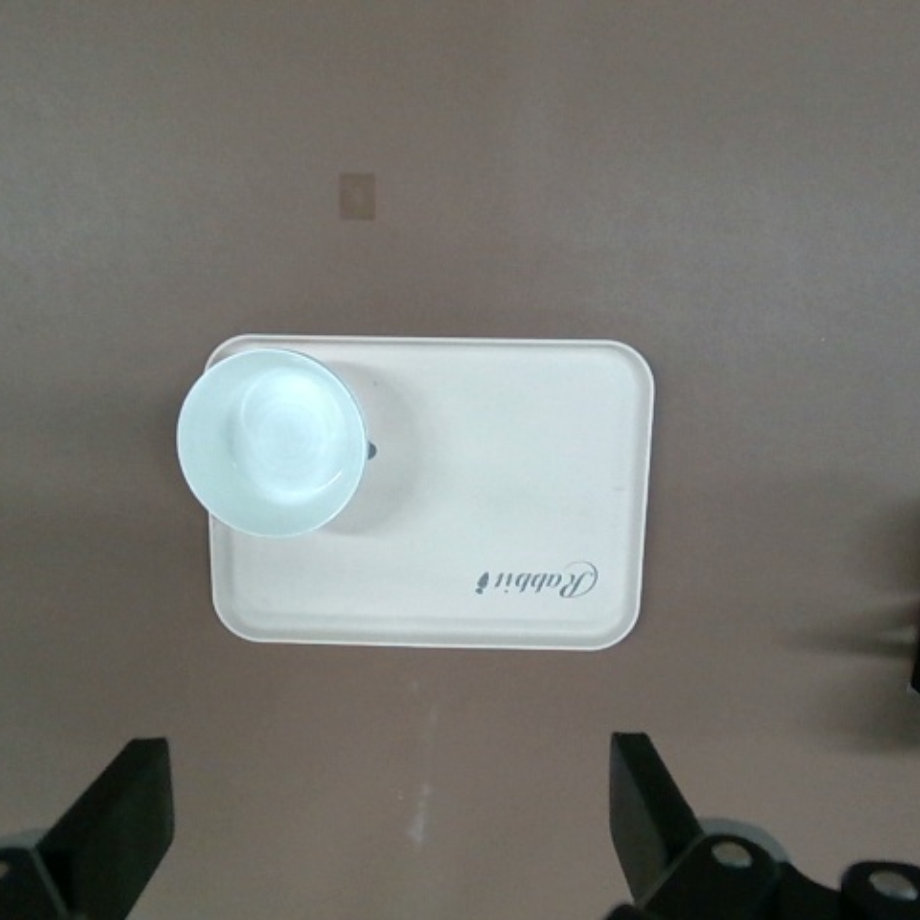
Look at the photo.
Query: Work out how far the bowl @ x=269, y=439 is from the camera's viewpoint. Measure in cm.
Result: Depth: 50.3 centimeters.
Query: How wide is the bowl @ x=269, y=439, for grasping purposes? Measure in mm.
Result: Just about 120 millimeters.
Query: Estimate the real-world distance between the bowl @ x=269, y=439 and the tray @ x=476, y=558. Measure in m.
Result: They're about 0.167 meters apart.
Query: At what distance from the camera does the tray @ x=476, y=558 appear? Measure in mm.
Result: Depth: 533 millimeters.
